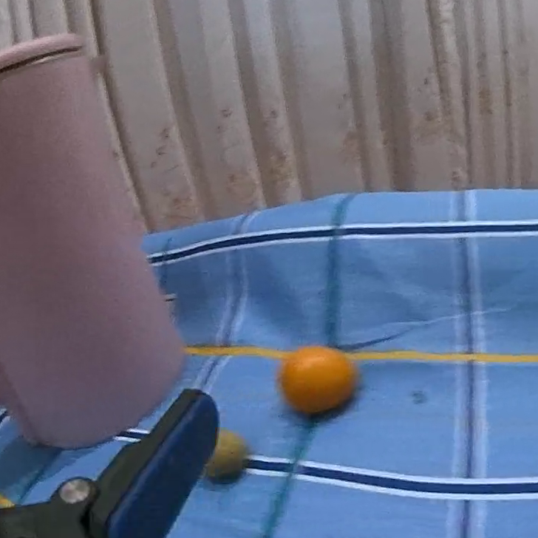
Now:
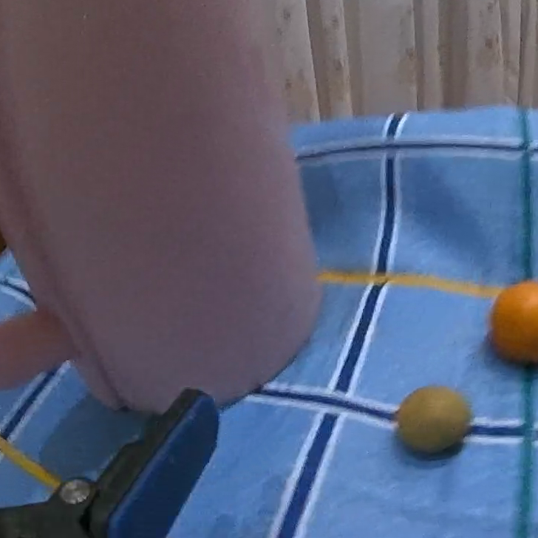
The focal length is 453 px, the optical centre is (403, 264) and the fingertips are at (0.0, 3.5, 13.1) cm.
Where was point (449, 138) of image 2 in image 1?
[279, 229]
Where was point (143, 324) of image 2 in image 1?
[42, 381]
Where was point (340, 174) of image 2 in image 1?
[204, 268]
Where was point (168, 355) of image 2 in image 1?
[66, 406]
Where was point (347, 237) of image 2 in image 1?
[207, 318]
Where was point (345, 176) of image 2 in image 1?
[208, 269]
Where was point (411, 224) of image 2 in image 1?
[251, 304]
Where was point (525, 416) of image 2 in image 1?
[295, 456]
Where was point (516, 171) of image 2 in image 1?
[324, 253]
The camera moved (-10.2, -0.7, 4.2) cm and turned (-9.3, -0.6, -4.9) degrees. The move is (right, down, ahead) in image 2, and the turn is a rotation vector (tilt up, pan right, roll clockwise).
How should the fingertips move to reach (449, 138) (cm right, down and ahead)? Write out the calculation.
In image 1: (279, 229)
Lens distortion: small
Corrected for the turn = (279, 229) rotated by (9.3, 0.6, 4.9) degrees = (287, 143)
Disparity in x = 287 - 449 = -162 px
Pixels from centre = 287 - 403 = -116 px
Depth = (focal length * move right - pixels from centre * move ahead) / disparity = (453 * (-10.2) - (-116) * 4.2) / (-162) = (-4620.6 - (-487.2)) / (-162) = -4133.4 / (-162) = 25.5 cm
Right of the camera ≈ 2.7 cm
Down from the camera ≈ -7.3 cm
From the fingertips = (right, down, depth) - fingertips = (2.7, -7.3, 25.5) - (0.0, 3.5, 13.1) = (2.7, -10.8, 12.4) cm
Between the fingers? no
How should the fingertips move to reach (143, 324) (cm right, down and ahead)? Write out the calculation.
In image 1: (42, 381)
Lens distortion: too large to triangulate
Depth ≈ 14.3 cm
Right of the camera ≈ -9.4 cm
Down from the camera ≈ 2.2 cm
From the fingertips = (right, down, depth) - fingertips = (-9.4, 2.2, 14.3) - (0.0, 3.5, 13.1) = (-9.4, -1.3, 1.2) cm
Between the fingers? no
